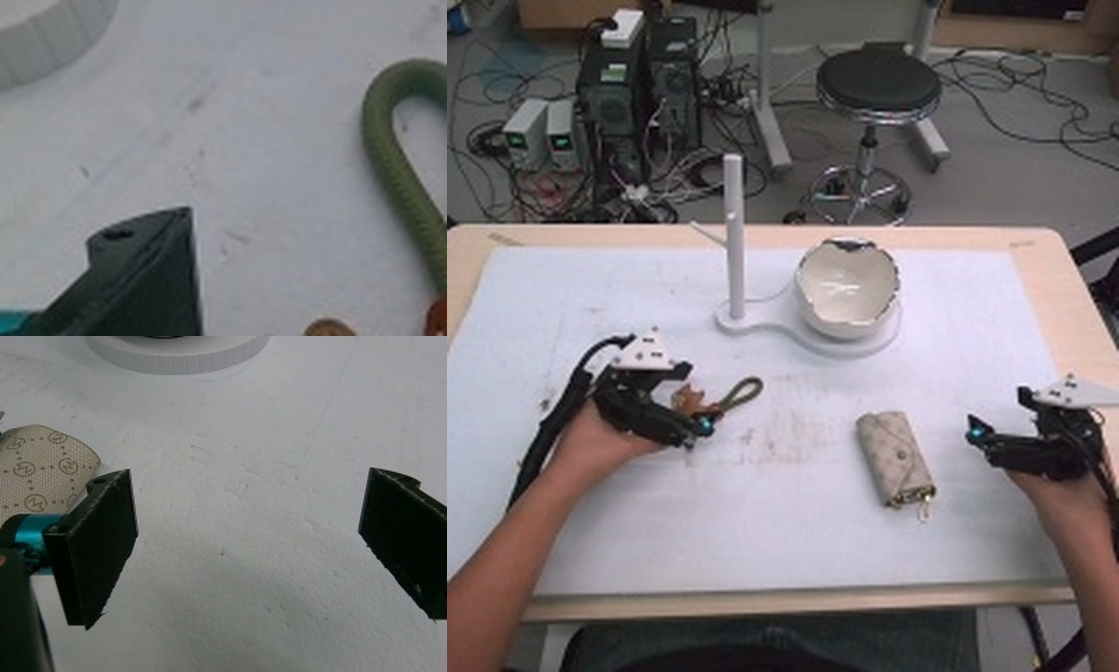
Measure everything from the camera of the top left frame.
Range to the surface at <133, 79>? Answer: 191 mm
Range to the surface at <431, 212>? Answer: 145 mm
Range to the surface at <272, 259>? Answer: 150 mm
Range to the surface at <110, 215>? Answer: 164 mm
